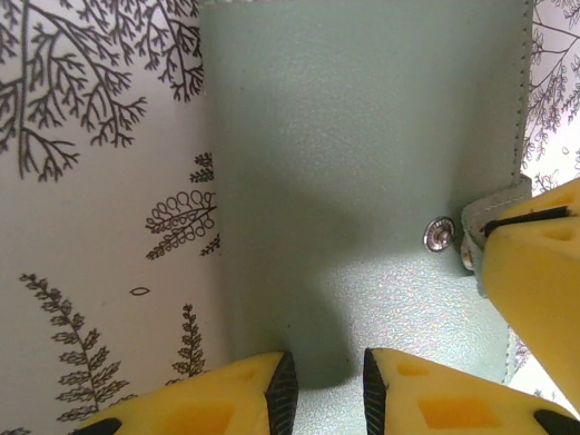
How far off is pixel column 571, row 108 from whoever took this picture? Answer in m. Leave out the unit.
0.160
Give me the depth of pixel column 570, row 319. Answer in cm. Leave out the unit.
6.7
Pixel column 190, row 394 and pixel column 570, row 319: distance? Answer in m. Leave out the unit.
0.063
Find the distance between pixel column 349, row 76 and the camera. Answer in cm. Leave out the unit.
7.7
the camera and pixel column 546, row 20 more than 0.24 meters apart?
no
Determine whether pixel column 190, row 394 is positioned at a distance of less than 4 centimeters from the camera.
no
